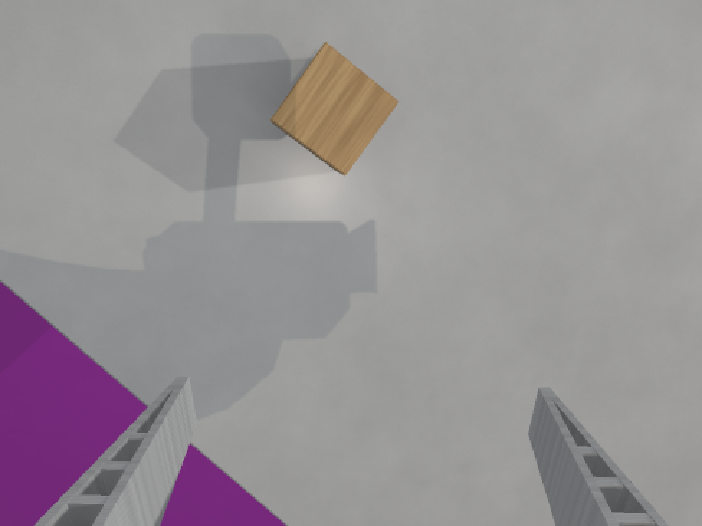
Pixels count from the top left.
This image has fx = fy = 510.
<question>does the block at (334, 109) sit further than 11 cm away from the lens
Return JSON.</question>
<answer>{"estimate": true}</answer>
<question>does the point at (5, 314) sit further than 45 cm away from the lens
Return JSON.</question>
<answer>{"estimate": true}</answer>
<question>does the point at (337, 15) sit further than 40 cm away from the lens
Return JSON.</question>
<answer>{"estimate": false}</answer>
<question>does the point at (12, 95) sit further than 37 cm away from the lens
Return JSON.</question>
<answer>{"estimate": false}</answer>
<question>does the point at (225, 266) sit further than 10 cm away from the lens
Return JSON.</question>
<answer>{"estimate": true}</answer>
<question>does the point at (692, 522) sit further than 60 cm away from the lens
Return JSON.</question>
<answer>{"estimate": false}</answer>
